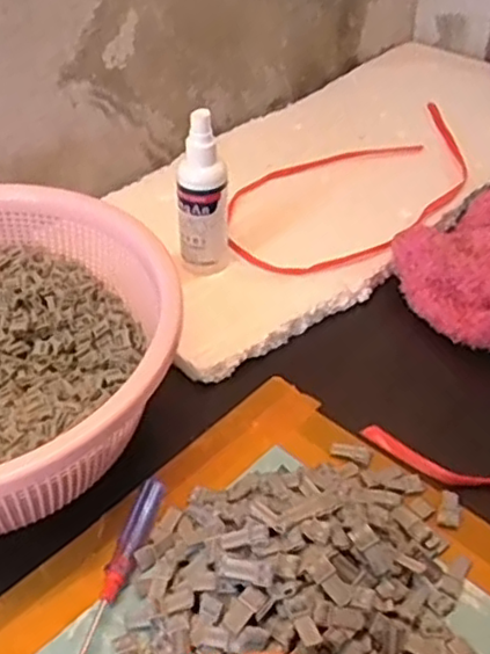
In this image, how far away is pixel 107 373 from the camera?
19.19 inches

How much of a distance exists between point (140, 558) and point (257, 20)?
51.3cm

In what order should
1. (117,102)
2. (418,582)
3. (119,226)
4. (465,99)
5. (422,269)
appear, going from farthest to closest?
(465,99) → (117,102) → (422,269) → (119,226) → (418,582)

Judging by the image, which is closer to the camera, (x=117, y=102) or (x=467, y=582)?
(x=467, y=582)

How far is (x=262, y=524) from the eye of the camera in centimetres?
39.2

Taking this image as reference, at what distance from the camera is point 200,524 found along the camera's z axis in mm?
433

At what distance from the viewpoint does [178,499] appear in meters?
0.46

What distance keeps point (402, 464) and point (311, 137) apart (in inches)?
14.79

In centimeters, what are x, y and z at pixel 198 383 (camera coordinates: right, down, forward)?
(-3.4, 4.1, 53.4)

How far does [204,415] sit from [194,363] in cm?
4.0

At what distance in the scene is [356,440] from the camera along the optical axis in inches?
19.44

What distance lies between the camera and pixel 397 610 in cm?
39.5

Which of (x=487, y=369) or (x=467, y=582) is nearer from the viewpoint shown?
(x=467, y=582)

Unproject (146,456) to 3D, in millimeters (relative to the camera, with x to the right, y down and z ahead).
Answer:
(-73, 95, 540)

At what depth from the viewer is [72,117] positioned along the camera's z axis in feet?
2.01

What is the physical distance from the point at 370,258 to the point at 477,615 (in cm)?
28.2

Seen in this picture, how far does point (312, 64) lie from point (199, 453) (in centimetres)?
47.8

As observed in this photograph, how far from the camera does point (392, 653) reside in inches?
14.85

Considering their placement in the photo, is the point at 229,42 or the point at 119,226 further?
the point at 229,42

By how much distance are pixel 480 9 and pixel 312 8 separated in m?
0.18

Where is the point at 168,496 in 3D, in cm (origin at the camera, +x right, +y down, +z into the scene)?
(-4.8, 10.6, 45.7)

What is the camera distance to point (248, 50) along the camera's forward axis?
0.72 metres

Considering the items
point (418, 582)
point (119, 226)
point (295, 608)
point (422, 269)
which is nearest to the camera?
point (295, 608)
